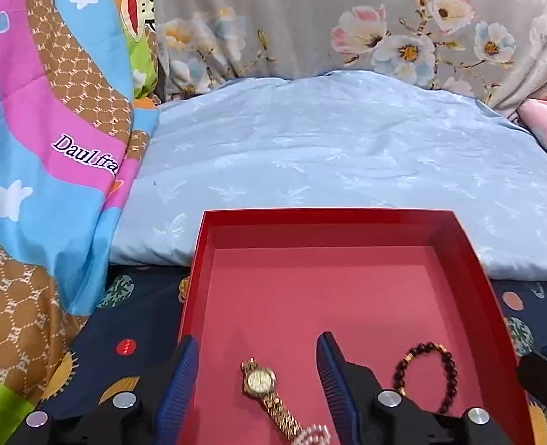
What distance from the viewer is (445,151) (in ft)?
1.822

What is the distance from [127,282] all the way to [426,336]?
30.9 centimetres

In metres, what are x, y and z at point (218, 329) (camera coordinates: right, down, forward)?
(-0.044, 0.086, 0.238)

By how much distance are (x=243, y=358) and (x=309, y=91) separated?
81.4 cm

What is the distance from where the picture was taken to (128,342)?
0.249 m

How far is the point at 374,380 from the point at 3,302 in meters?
0.323

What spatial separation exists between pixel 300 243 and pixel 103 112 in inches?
16.04

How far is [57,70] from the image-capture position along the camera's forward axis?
400 millimetres

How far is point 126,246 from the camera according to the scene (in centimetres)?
31.2

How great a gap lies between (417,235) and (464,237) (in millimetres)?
54

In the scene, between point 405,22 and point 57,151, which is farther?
point 405,22

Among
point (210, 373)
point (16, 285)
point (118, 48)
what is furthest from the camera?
point (118, 48)

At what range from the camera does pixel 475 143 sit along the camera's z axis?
631 mm

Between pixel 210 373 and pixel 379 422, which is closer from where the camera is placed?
pixel 379 422

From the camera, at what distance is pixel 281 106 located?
755 millimetres

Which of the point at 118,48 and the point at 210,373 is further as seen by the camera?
the point at 118,48

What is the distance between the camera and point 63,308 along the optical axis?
25.1 cm

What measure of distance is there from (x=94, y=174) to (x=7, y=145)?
0.457 ft

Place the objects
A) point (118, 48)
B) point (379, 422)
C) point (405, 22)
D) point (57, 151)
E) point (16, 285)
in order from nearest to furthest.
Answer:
point (379, 422), point (16, 285), point (57, 151), point (118, 48), point (405, 22)

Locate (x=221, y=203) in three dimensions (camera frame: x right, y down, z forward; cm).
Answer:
(-6.2, -2.4, 37.0)

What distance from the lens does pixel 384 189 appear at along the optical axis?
40.3 centimetres

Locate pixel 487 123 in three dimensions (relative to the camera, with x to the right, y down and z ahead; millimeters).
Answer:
(686, -337, 793)

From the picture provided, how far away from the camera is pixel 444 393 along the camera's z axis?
0.188 metres
